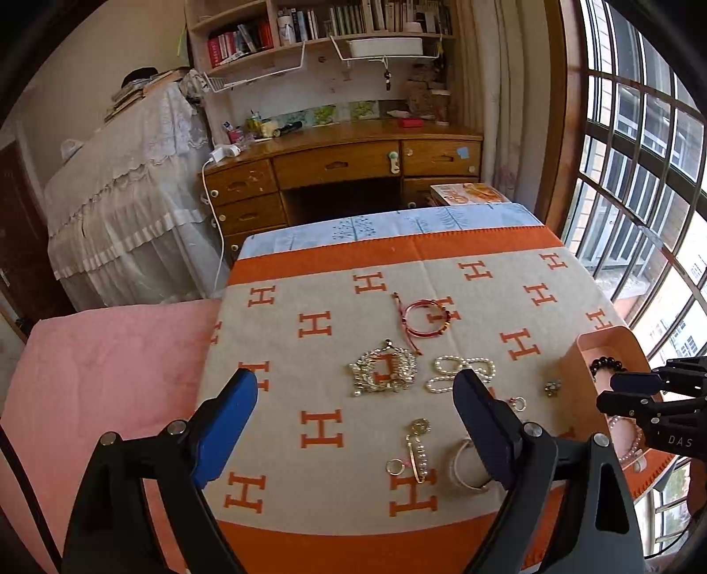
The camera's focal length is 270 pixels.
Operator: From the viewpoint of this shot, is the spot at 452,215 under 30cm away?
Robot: No
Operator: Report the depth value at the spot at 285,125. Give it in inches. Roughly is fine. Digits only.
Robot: 49
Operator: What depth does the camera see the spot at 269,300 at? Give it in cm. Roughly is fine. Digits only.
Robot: 42
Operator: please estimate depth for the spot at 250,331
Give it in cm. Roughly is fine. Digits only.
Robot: 38
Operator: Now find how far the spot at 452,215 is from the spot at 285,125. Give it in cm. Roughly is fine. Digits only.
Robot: 121
